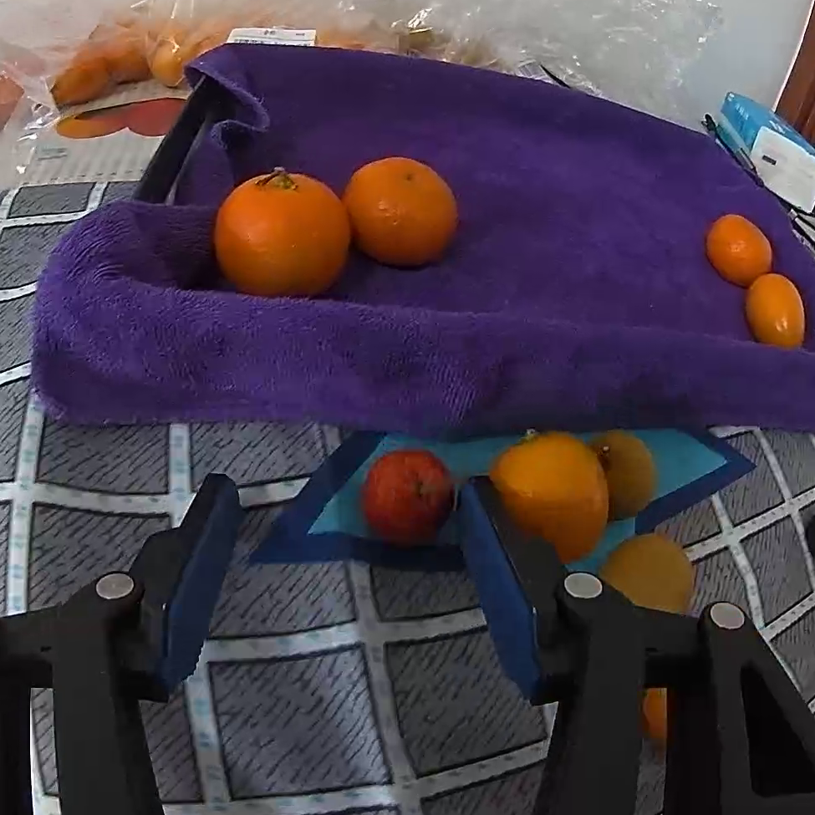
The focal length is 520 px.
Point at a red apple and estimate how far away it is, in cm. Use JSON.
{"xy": [409, 496], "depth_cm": 11.4}
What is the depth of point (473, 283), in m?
0.181
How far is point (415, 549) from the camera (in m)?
0.122
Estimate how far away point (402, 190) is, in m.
0.166
